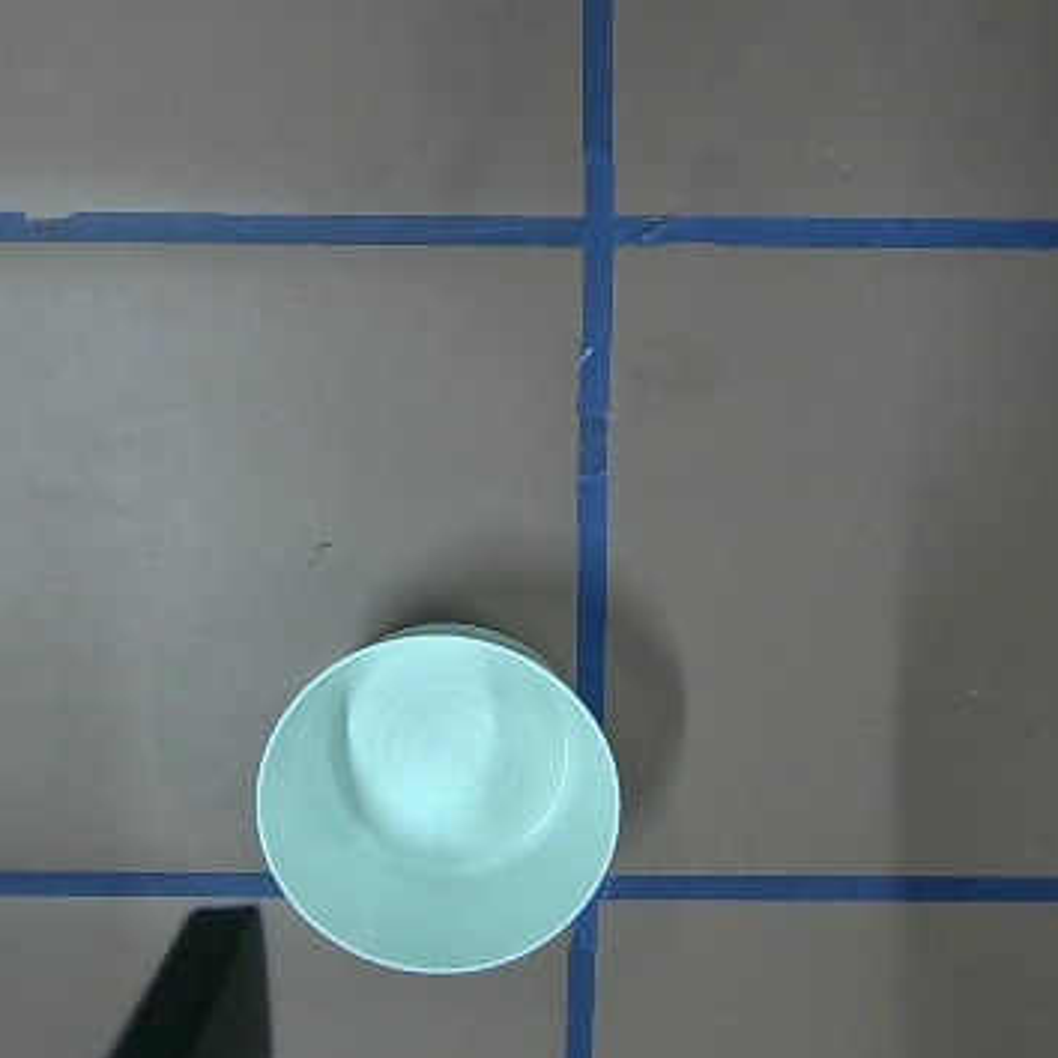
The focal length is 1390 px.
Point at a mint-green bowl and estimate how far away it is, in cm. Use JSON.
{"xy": [434, 778], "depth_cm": 49.8}
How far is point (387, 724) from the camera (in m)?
0.494
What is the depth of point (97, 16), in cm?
44.9
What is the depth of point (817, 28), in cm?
45.1
